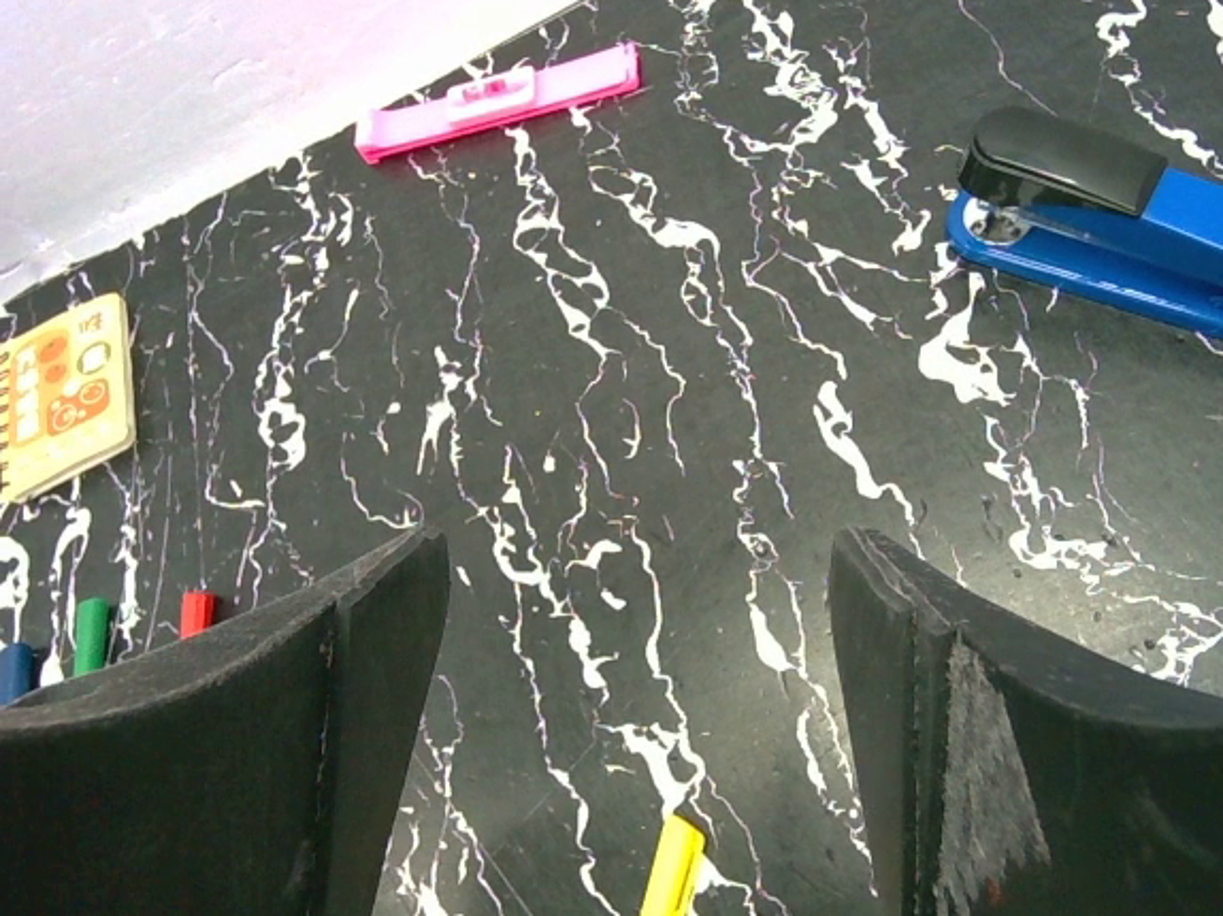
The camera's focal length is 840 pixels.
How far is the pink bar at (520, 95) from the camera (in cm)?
45.7
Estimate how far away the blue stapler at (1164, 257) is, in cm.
29.7
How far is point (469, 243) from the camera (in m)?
0.421
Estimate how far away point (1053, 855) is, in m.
0.065
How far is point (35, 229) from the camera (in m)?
0.501
